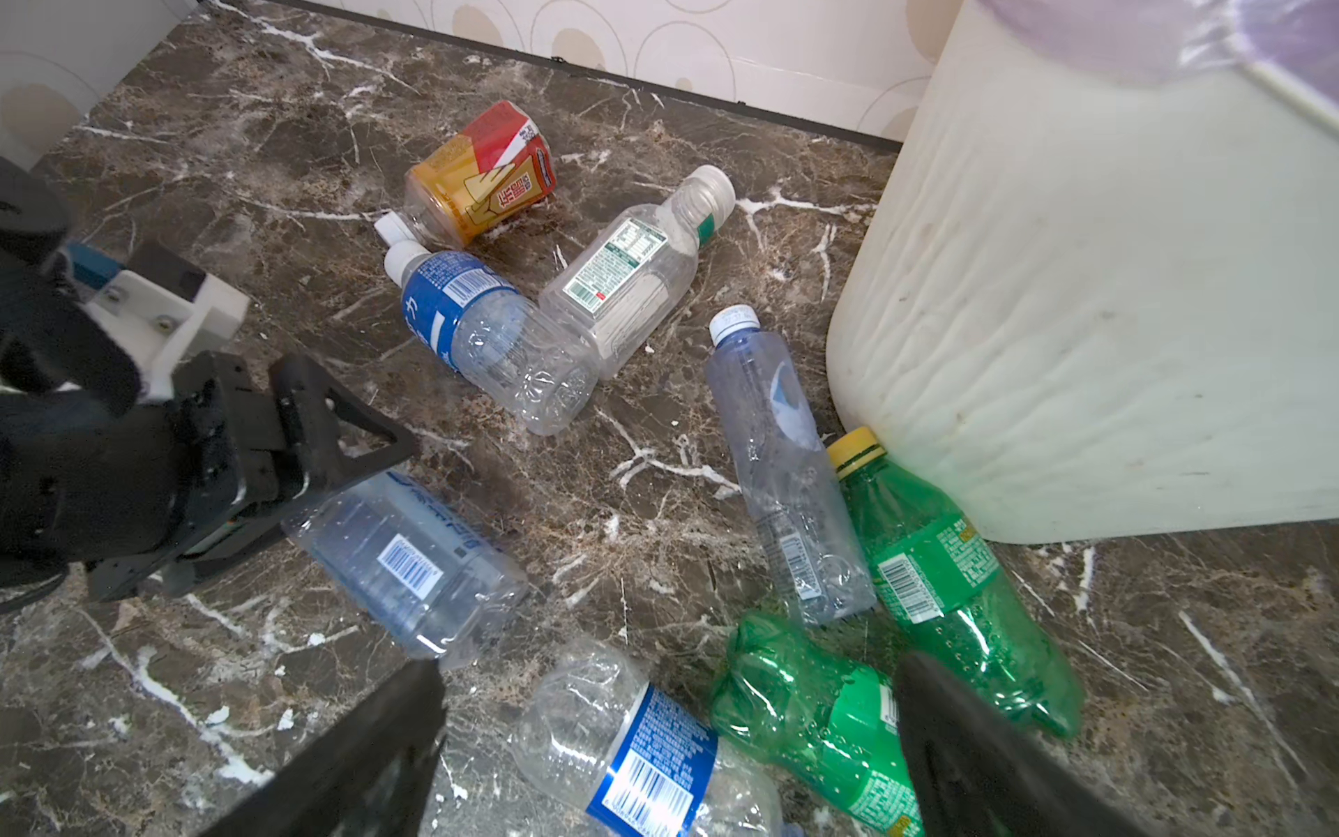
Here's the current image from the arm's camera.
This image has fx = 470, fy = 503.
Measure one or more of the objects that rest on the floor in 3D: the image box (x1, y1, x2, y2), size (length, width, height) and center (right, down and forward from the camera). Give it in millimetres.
1. clear plastic bottle: [385, 241, 598, 435]; [164, 56, 65]; [-123, -51, 309] mm
2. clear plastic bottle: [539, 165, 736, 380]; [160, 58, 61]; [-8, -97, 329] mm

